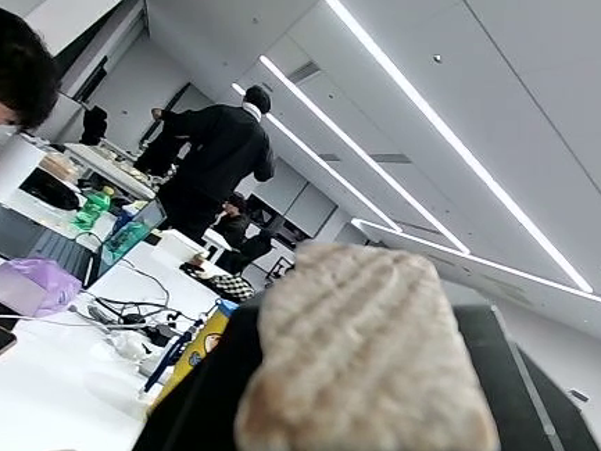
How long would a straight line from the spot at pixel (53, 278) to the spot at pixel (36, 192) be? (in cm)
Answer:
83.2 centimetres
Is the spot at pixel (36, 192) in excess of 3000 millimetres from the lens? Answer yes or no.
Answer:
no
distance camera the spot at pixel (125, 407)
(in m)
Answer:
0.661 metres
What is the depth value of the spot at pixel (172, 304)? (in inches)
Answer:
49.9 inches
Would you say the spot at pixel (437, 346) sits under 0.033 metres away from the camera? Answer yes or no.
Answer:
no
